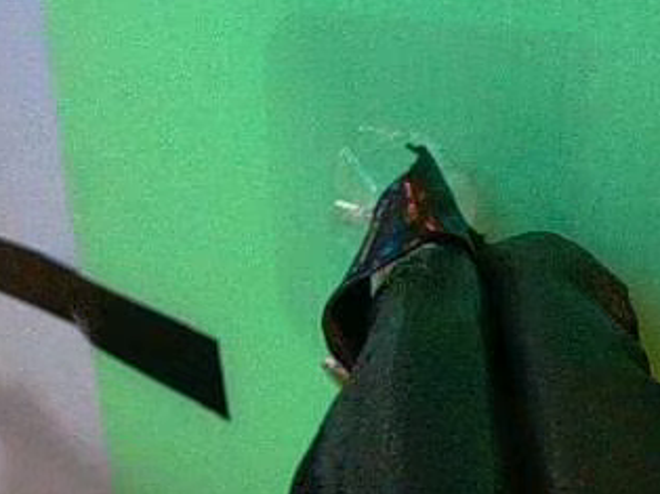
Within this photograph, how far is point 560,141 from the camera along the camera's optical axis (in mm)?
99

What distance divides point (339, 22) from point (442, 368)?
64 millimetres

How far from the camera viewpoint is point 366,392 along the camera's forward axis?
0.220 feet

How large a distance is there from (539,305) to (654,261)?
0.03 m

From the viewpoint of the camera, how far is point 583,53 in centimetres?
9.3

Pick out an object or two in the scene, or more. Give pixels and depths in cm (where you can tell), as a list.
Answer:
- clear hook (368, 175)
- keys (392, 223): 9.3 cm

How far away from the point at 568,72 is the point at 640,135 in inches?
0.45

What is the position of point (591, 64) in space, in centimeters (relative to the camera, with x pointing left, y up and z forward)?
(-3.0, 2.1, 9.3)

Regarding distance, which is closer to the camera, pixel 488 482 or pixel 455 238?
pixel 488 482

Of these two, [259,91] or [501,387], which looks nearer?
[501,387]

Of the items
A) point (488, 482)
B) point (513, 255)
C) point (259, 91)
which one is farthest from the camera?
point (259, 91)

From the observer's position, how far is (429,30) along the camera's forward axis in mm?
106

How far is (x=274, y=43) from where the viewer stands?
125 millimetres

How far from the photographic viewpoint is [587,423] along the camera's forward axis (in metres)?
0.06

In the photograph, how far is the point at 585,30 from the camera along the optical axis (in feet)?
0.30

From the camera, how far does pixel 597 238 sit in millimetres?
100

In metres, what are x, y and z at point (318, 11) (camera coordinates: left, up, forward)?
(0.002, 0.033, 0.117)

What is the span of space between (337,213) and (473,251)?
0.04 meters
